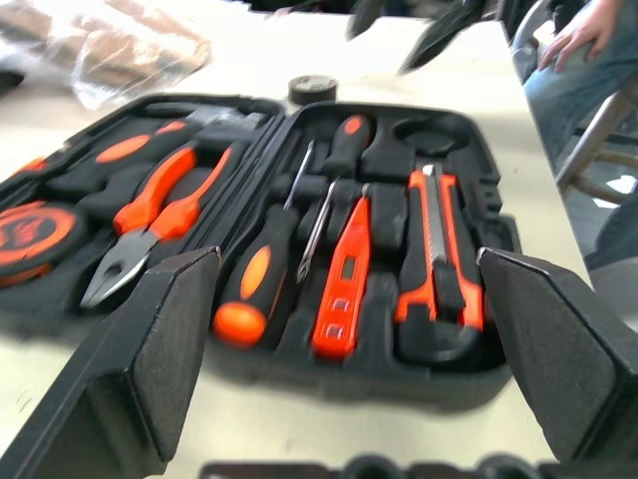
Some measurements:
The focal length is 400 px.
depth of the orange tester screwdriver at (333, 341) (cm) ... 15.7
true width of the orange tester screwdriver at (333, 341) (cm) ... 1.7
